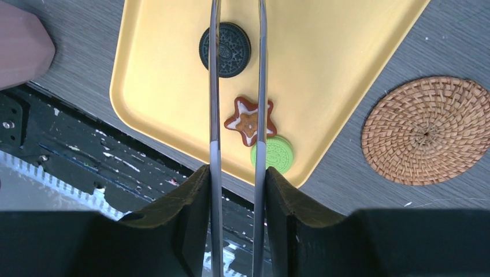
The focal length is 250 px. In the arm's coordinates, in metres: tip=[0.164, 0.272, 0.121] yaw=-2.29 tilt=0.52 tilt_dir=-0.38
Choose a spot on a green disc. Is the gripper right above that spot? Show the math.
Green disc: pixel (279, 148)
Where the gripper would land: (256, 124)
Offset right in the picture ≈ 0.023 m
Offset up in the picture ≈ -0.026 m
Picture right, in the arm's axes = (cos(yaw), sin(yaw)) = (cos(-2.29), sin(-2.29)) = (-0.659, -0.752)
Picture up, in the arm's axes = (-sin(yaw), cos(yaw)) = (0.752, -0.659)
Move = offset right × picture right + offset up × picture up = 0.023 × (-0.659, -0.752) + (-0.026) × (0.752, -0.659) = (-0.035, 0.000) m
Target = tip + move = (0.164, 0.272) + (-0.035, 0.000) = (0.129, 0.272) m
Distance to move = √((-0.035)² + 0.000²) = 0.035 m
Lined up (within 0.02 m)? 0.035 ≥ 0.02, so no
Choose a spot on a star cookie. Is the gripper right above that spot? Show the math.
Star cookie: pixel (242, 121)
Where the gripper would land: (256, 124)
Offset right in the picture ≈ -0.014 m
Offset up in the picture ≈ 0.002 m
Picture right, in the arm's axes = (cos(yaw), sin(yaw)) = (cos(-2.29), sin(-2.29)) = (-0.659, -0.752)
Picture up, in the arm's axes = (-sin(yaw), cos(yaw)) = (0.752, -0.659)
Move = offset right × picture right + offset up × picture up = -0.014 × (-0.659, -0.752) + 0.002 × (0.752, -0.659) = (0.011, 0.009) m
Target = tip + move = (0.164, 0.272) + (0.011, 0.009) = (0.175, 0.281) m
Distance to move = √(0.011² + 0.009²) = 0.014 m
Lined up (within 0.02 m)? 0.014 < 0.02, so yes
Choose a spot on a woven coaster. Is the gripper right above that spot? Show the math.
Woven coaster: pixel (426, 132)
Where the gripper would land: (256, 124)
Offset right in the picture ≈ 0.152 m
Offset up in the picture ≈ -0.002 m
Picture right, in the arm's axes = (cos(yaw), sin(yaw)) = (cos(-2.29), sin(-2.29)) = (-0.659, -0.752)
Picture up, in the arm's axes = (-sin(yaw), cos(yaw)) = (0.752, -0.659)
Move = offset right × picture right + offset up × picture up = 0.152 × (-0.659, -0.752) + (-0.002) × (0.752, -0.659) = (-0.102, -0.113) m
Target = tip + move = (0.164, 0.272) + (-0.102, -0.113) = (0.062, 0.159) m
Distance to move = √((-0.102)² + (-0.113)²) = 0.152 m
Lined up (within 0.02 m)? 0.152 ≥ 0.02, so no
